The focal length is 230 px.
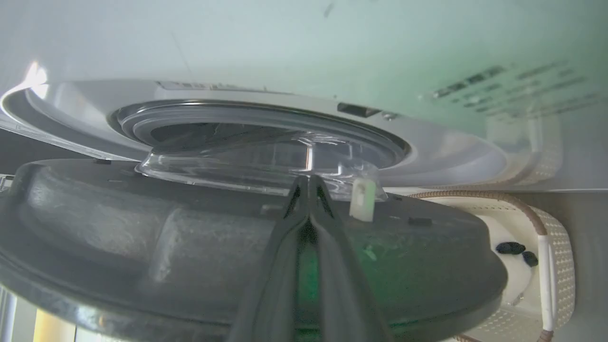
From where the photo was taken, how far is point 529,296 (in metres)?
0.351

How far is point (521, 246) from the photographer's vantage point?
350mm

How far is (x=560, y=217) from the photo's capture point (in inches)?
11.49

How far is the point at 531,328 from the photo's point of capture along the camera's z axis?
1.064 ft

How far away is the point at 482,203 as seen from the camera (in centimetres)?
37.8
